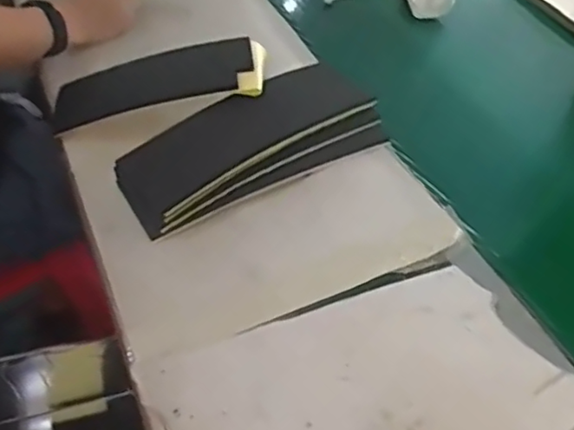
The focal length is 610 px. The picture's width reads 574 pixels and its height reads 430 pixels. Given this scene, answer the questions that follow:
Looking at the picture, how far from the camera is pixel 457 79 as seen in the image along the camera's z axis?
108.0 centimetres

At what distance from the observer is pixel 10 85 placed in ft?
2.921

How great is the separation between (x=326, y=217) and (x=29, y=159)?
386 mm

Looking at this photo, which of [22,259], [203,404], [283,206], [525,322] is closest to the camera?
[203,404]

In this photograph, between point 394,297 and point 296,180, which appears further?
point 296,180

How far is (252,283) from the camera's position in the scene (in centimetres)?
57.9

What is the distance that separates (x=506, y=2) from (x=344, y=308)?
72.9 centimetres

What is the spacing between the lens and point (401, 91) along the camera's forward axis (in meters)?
1.078

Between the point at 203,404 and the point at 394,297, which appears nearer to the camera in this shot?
the point at 203,404

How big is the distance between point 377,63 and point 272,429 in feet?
2.400

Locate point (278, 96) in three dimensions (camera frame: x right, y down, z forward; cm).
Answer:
(-1.0, -13.8, 71.2)

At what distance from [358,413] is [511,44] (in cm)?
79.7

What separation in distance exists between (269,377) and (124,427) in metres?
0.773

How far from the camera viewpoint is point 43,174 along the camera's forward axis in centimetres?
74.7

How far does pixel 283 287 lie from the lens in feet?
1.875

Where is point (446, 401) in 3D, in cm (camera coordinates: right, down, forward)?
(13.0, 15.2, 49.6)

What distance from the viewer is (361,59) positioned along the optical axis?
103.9 centimetres

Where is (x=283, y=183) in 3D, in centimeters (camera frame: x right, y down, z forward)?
(-0.4, -3.4, 65.9)

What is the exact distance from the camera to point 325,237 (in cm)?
61.5

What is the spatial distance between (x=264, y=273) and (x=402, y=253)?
0.445ft

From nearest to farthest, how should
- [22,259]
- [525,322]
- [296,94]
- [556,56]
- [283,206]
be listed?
[525,322] < [283,206] < [296,94] < [22,259] < [556,56]

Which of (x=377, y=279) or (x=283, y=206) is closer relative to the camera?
(x=377, y=279)

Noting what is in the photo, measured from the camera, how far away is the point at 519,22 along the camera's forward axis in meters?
1.040
